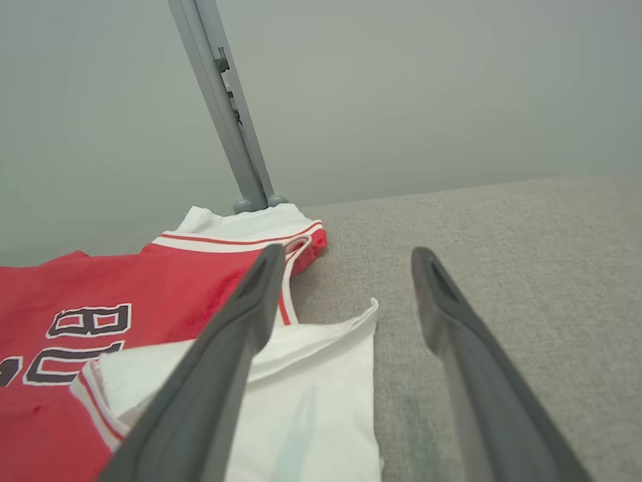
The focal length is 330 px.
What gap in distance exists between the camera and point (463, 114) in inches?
20.17

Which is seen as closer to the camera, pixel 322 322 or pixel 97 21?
pixel 322 322

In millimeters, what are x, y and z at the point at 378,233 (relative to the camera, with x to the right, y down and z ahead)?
(48, -7, 270)

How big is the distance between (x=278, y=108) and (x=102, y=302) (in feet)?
1.354

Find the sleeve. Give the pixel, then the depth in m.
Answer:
(319, 394), 0.160 m

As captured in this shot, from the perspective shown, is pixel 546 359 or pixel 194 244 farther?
pixel 194 244

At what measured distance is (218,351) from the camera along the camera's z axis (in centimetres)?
7.3

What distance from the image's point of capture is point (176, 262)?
27.4cm

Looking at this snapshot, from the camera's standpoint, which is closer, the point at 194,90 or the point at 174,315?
the point at 174,315

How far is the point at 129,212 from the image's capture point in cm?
69.4

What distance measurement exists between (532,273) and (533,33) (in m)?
0.434

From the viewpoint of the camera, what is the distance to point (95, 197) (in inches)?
26.82

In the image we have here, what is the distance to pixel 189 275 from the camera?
255 mm

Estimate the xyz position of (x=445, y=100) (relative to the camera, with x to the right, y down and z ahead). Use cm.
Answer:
(20.0, -22.6, 50.5)

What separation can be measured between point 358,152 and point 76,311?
461mm

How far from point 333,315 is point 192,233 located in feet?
0.578

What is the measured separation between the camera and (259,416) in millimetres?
153

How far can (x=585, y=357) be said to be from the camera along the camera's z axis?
147 millimetres
